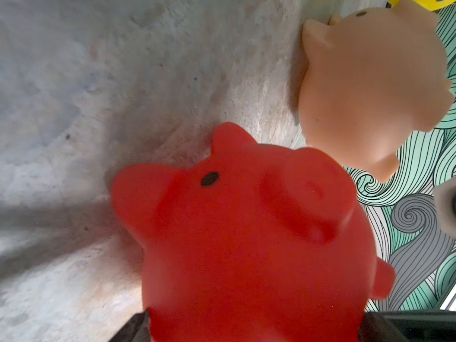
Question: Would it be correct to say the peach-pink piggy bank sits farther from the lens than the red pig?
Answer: Yes.

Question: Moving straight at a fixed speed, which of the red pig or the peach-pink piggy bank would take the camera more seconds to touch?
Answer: The peach-pink piggy bank.

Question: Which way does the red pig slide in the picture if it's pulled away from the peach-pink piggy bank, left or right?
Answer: Left.

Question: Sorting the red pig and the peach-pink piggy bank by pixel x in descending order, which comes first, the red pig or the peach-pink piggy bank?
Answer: The peach-pink piggy bank.

